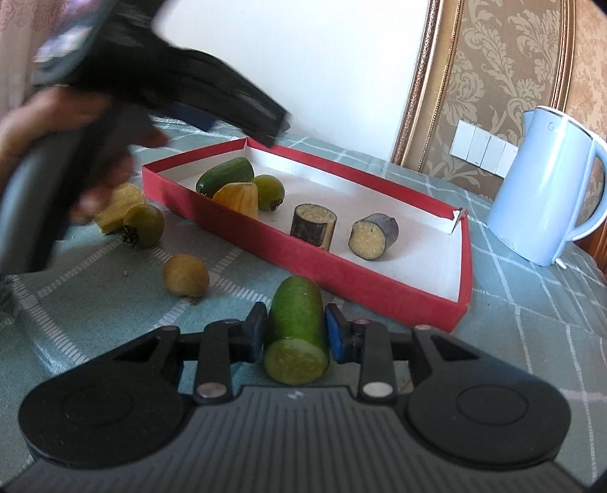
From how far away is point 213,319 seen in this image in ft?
0.540

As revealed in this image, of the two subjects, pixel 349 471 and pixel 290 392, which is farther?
pixel 290 392

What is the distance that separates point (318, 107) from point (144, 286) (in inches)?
27.33

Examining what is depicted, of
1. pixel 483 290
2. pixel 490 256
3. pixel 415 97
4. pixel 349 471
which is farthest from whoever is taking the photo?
pixel 415 97

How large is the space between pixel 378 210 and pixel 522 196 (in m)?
0.245

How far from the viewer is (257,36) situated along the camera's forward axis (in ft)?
2.190

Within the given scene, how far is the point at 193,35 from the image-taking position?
28.11 inches

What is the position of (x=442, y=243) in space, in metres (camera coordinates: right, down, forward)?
(0.165, 0.003, 0.288)

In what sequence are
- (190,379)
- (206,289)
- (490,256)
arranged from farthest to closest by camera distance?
(490,256) > (206,289) > (190,379)

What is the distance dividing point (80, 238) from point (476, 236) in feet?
1.550

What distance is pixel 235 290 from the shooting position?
19.0 cm

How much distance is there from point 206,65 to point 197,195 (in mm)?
121

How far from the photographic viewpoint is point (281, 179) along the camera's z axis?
360 mm

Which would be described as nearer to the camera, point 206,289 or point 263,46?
point 206,289

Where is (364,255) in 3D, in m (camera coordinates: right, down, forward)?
(0.058, 0.012, 0.235)

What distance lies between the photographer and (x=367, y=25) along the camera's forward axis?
0.566m

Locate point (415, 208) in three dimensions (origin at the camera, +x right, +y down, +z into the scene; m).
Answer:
(0.147, -0.040, 0.323)

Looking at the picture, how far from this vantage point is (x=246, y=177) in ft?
0.988

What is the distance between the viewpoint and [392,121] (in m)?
0.669

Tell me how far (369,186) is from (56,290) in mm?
345

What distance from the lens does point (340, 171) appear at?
355 mm

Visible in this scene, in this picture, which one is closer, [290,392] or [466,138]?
[290,392]

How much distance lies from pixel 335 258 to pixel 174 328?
117mm
